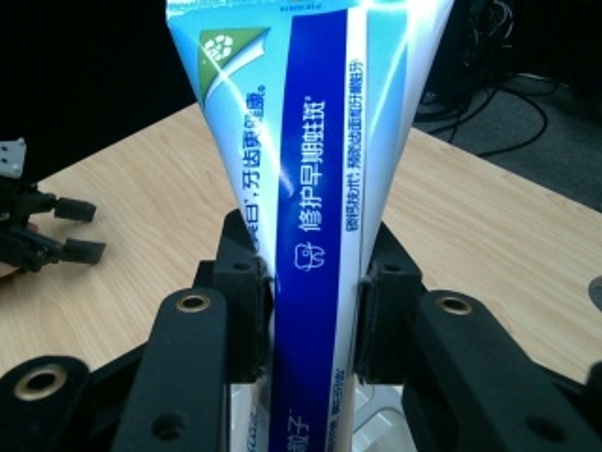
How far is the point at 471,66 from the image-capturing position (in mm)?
1615

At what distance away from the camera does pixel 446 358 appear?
0.209ft

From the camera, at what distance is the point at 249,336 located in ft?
0.26

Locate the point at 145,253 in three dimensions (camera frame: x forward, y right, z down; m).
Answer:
(0.412, -0.162, 0.029)

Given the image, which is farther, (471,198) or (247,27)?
(471,198)

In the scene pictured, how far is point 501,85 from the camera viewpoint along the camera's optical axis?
1748mm

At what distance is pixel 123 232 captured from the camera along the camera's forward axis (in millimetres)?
435

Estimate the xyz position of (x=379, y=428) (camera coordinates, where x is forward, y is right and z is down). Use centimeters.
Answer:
(19.2, 3.6, 9.4)

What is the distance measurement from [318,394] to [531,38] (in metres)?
2.00

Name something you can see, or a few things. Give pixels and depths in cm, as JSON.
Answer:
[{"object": "toothpaste tube", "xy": [320, 189], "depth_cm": 8.2}]

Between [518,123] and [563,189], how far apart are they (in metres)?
0.36

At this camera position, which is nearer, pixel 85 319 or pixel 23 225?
pixel 85 319

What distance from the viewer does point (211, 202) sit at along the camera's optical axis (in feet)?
1.50

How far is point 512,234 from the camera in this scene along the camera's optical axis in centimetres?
40.4

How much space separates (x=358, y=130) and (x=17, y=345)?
0.40m

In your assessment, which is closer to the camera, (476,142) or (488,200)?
(488,200)

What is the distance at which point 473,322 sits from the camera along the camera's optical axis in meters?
0.07
